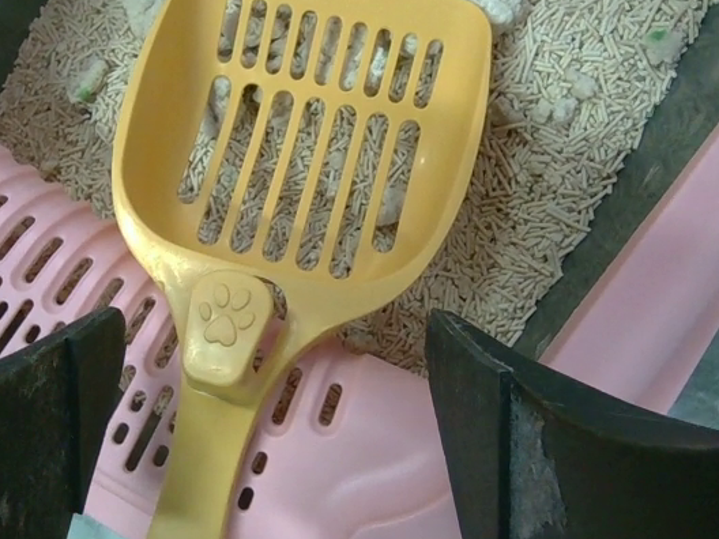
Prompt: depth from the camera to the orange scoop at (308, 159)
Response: ~21cm.

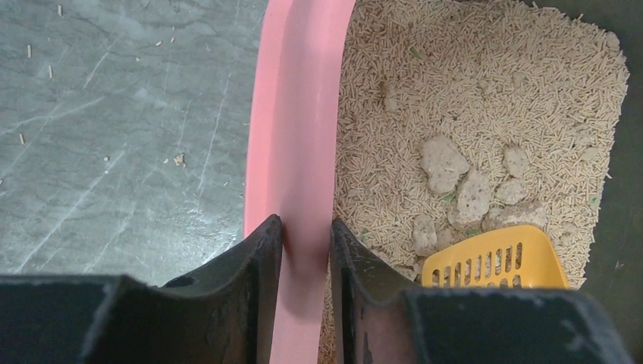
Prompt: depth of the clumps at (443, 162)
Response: ~23cm.

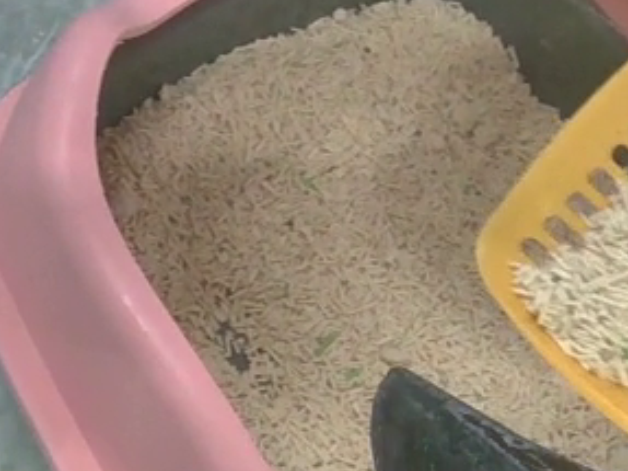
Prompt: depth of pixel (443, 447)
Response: ~12cm.

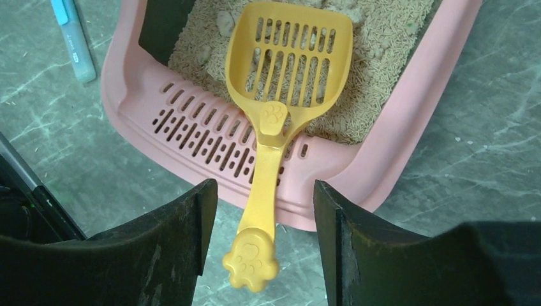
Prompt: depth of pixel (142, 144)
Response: ~23cm.

